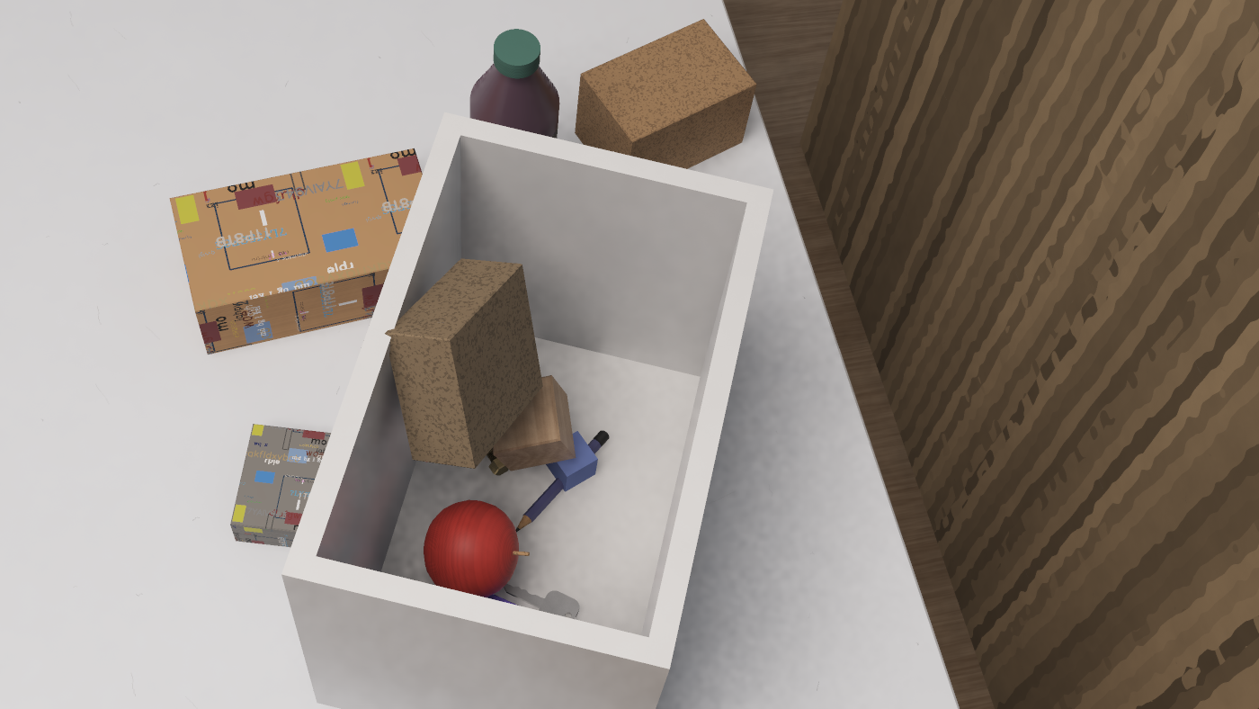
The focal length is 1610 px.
Prompt: Is the point at (969, 236) nearer to the point the photo was taken from than the box @ (465, 362)?
Response: Nope.

Prompt: Find the depth of the key @ (549, 603). [cm] No need to be exact. Digits only.
Response: 104

Prompt: Looking at this photo, what's the depth of the cube @ (539, 431), in cm? No need to be exact. Digits only.
Response: 102

Prompt: Distance, the key @ (549, 603) to the cube @ (539, 431), in cm? No need to be exact. Digits only.
Response: 11

